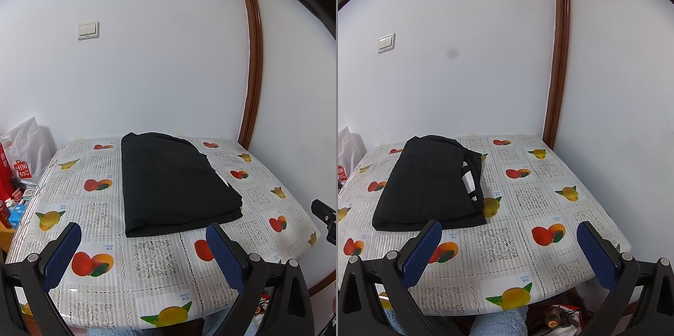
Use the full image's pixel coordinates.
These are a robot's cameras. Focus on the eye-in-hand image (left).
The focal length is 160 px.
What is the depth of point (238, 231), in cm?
31.9
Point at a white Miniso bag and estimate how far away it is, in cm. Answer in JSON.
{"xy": [22, 155], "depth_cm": 55.3}
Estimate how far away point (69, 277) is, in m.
0.23
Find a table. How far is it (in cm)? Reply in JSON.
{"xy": [151, 261], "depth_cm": 27.2}
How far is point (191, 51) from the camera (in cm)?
52.4
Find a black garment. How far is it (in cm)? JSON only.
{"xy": [172, 186], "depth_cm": 36.4}
